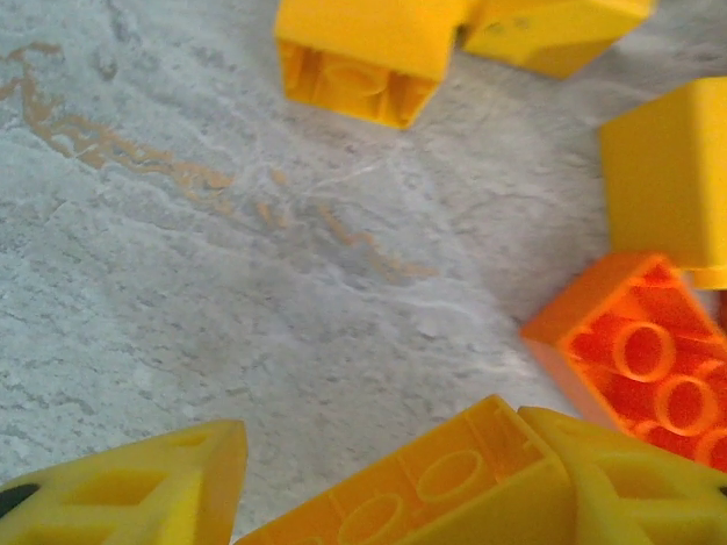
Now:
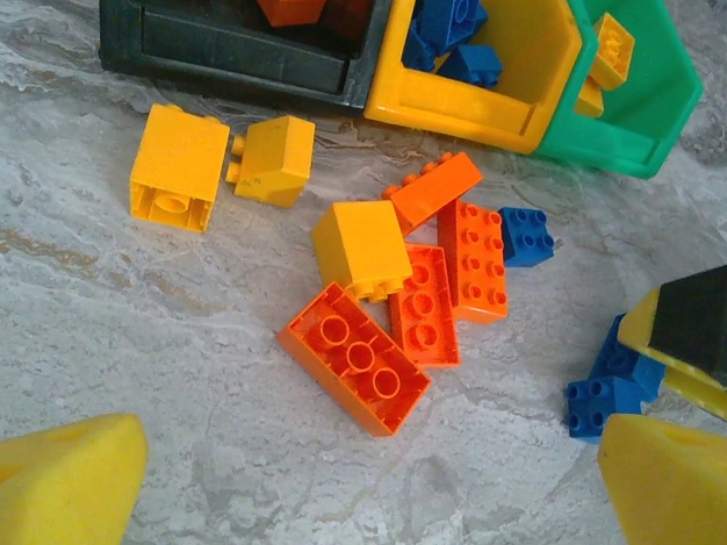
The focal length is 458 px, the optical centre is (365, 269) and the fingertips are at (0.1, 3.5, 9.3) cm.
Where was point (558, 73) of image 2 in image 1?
out of view
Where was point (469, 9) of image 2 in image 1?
out of view
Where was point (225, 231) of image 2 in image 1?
[444, 127]
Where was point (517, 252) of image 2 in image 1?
out of view
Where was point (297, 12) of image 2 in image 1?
out of view
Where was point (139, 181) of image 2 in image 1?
[295, 39]
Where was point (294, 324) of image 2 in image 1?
[566, 332]
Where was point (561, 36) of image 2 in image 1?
out of view
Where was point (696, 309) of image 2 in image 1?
out of view
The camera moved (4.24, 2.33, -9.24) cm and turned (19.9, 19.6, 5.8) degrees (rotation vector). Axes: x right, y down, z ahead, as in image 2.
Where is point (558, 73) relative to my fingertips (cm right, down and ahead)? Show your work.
In image 1: out of view, so can't triangulate
Estimated depth: about 26.4 cm
Right of the camera = (x - centre x) * depth / focal length = (558 - 365) * 26.4 / 458 = 11.1 cm
Down from the camera = (y - centre y) * depth / focal length = (73 - 269) * 26.4 / 458 = -11.3 cm
Offset = (right, down, depth) - fingertips = (11.1, -11.3, 26.4) - (0.1, 3.5, 9.3) = (11.0, -14.8, 17.1) cm
Is that point where the fingertips would close? no
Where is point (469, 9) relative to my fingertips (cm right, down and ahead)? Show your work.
In image 1: out of view, so can't triangulate
Estimated depth: about 27.1 cm
Right of the camera = (x - centre x) * depth / focal length = (469 - 365) * 27.1 / 458 = 6.2 cm
Down from the camera = (y - centre y) * depth / focal length = (9 - 269) * 27.1 / 458 = -15.4 cm
Offset = (right, down, depth) - fingertips = (6.2, -15.4, 27.1) - (0.1, 3.5, 9.3) = (6.1, -18.9, 17.8) cm
Is that point where the fingertips would close? no
